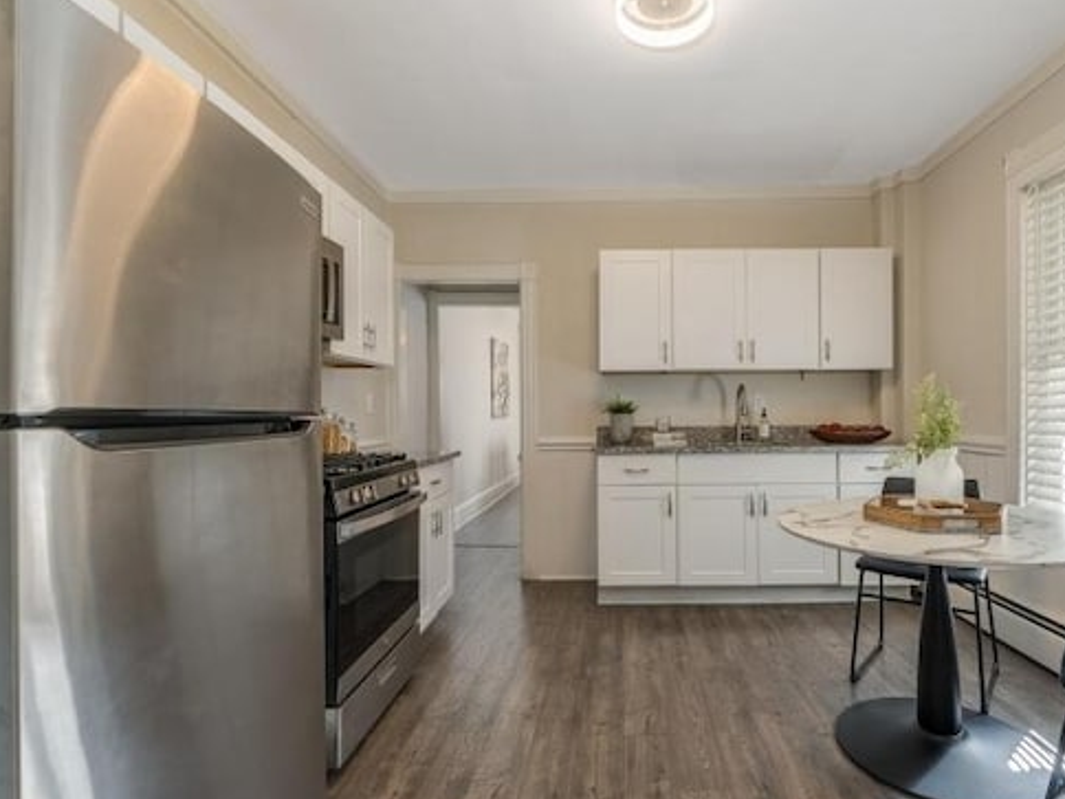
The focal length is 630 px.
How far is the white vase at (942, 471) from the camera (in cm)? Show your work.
Edges: (948, 447), (947, 502)
True span ≈ 18.4 cm
Span in pixels = sqrt((948 - 947)^2 + (502 - 447)^2) = 55 px
Depth = focal length * true span / span in pixels = 630 * 18.4 / 55 = 210.8 cm
